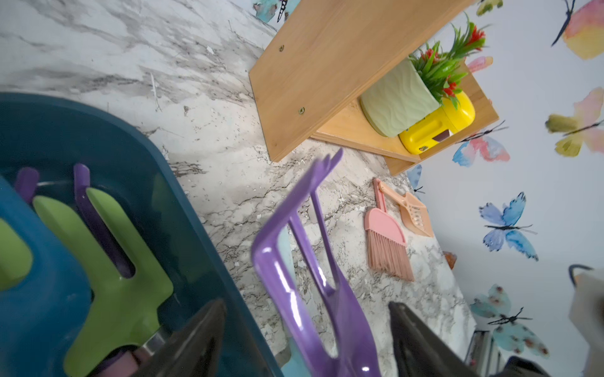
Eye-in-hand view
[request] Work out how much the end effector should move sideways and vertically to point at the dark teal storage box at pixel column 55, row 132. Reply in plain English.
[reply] Translate 14.1 cm left and 6.2 cm up.
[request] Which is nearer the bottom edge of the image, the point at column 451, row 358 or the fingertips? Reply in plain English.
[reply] The point at column 451, row 358 is closer to the bottom edge than the fingertips.
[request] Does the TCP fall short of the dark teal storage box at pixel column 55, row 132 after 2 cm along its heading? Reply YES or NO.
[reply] YES.
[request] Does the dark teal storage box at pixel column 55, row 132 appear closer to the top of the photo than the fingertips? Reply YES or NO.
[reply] YES.
